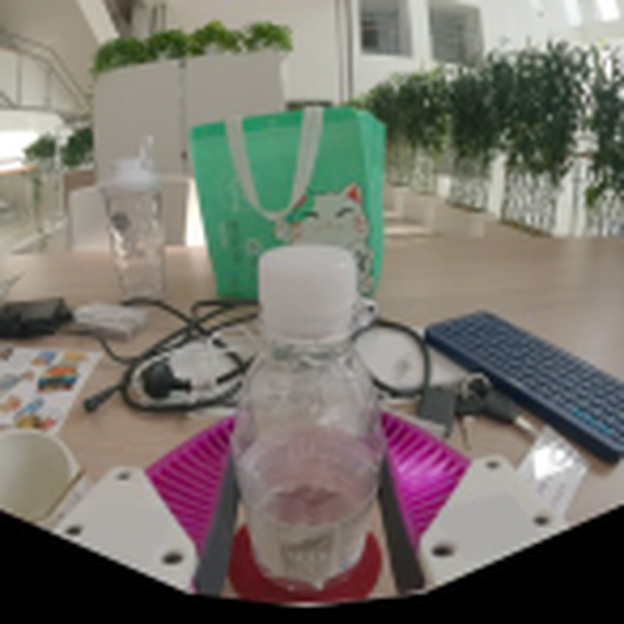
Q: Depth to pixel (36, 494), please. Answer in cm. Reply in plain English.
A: The distance from the camera to pixel (36, 494) is 14.0 centimetres.
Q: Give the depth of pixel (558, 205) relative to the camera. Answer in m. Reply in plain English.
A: From the lens, pixel (558, 205) is about 2.211 metres away.
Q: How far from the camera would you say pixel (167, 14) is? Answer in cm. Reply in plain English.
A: Along the camera's viewing axis, pixel (167, 14) is 533.4 centimetres out.
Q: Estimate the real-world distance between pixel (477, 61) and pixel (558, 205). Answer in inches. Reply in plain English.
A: A straight line from pixel (477, 61) to pixel (558, 205) would be 57.0 inches long.
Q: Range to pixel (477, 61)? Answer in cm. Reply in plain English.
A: Pixel (477, 61) lies at roughly 241.4 centimetres from the camera.
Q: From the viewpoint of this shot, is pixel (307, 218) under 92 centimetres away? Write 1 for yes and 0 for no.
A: 1
